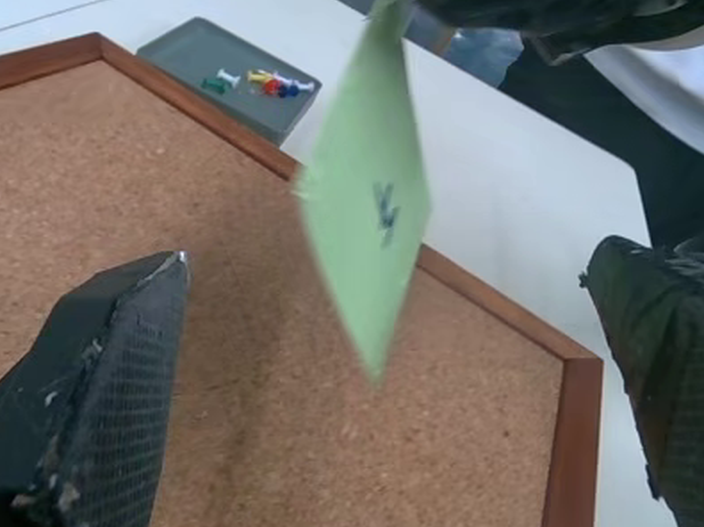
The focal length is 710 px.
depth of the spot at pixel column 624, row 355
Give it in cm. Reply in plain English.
The camera is 9.4 centimetres from the spot at pixel column 624, row 355.
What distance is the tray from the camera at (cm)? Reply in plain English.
It's 39.9 centimetres away.
